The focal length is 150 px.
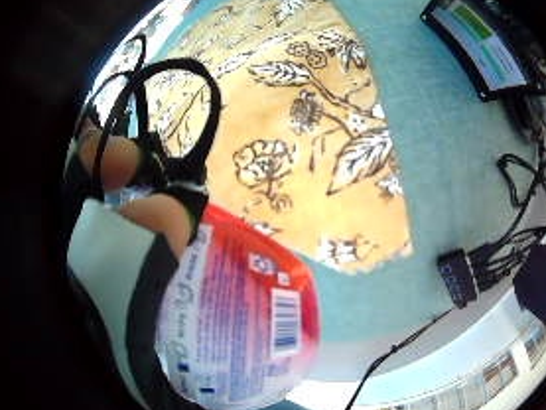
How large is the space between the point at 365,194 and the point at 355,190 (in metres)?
0.010

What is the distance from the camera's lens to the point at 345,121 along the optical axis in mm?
105

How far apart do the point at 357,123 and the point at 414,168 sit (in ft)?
0.239

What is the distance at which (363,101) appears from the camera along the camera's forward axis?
0.313ft

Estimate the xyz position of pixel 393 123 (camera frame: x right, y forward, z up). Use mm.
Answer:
(107, 97, 77)

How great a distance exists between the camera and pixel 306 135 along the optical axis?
0.116 meters

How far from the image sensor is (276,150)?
0.410ft

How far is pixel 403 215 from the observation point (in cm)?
11.2

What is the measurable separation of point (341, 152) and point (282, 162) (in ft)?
0.169

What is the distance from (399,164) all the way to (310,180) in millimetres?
85

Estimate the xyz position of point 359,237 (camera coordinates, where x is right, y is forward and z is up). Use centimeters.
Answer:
(8.4, 12.8, -3.3)

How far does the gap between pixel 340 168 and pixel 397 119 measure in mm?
78

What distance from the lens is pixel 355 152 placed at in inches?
4.33

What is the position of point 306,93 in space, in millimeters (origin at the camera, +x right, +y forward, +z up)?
(25, 106, 96)

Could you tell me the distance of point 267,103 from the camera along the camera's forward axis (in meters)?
0.115

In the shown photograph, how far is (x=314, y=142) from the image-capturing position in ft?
0.382

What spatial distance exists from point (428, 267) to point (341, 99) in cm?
21.5

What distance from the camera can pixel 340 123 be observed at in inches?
4.20
